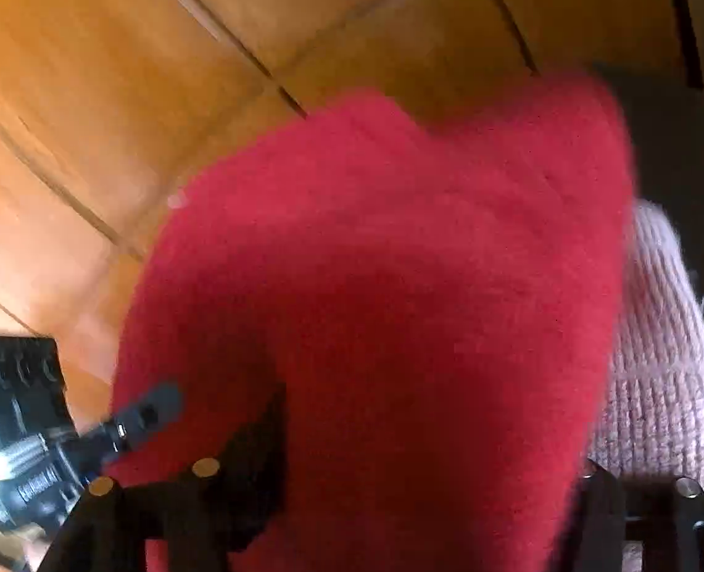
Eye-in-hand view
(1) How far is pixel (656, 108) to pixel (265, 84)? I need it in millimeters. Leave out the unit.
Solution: 494
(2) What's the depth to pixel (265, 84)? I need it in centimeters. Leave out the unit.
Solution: 49.1
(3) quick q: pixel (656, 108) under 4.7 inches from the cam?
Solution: no
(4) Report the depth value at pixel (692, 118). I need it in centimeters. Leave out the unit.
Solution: 20.4
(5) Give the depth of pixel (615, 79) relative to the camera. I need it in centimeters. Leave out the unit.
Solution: 30.2
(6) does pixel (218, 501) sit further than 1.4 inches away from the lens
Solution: yes
